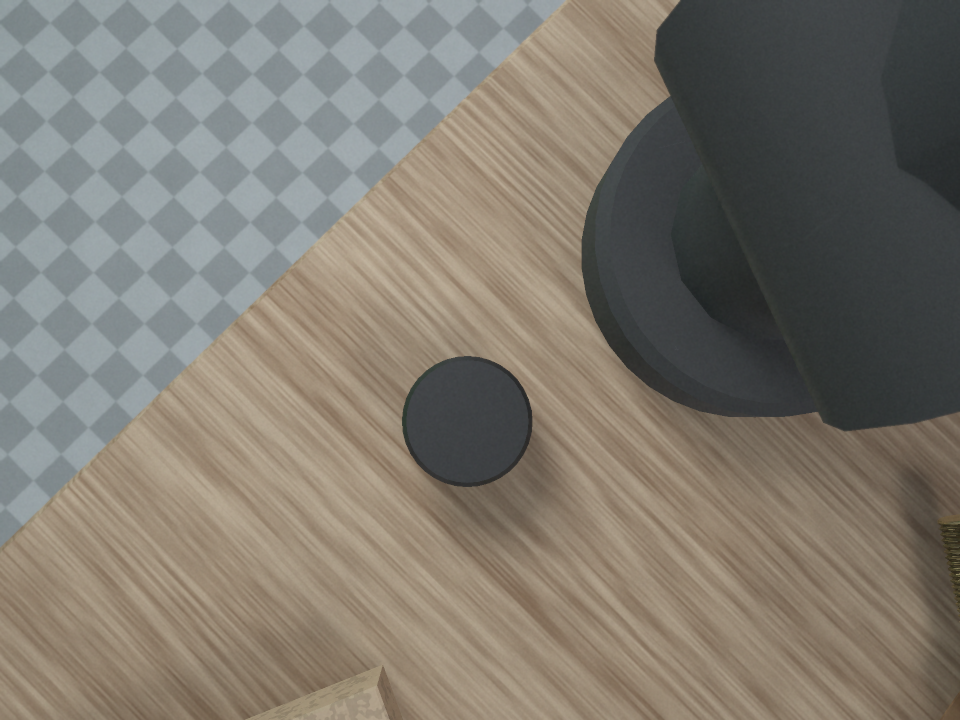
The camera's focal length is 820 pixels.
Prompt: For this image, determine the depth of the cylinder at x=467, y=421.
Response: ~9.9 in

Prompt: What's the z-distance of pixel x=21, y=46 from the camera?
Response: ~35.7 in

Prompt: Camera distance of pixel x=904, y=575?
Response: ~11.0 in

